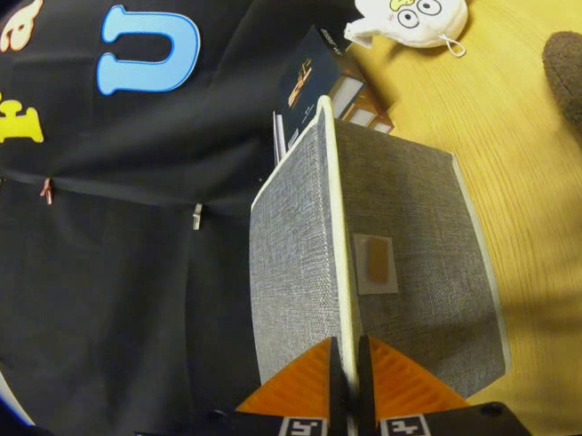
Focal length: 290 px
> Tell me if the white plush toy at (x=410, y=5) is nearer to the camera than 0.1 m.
No.
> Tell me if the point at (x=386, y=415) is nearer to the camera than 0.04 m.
No.
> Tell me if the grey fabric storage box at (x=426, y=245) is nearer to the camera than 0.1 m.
No.
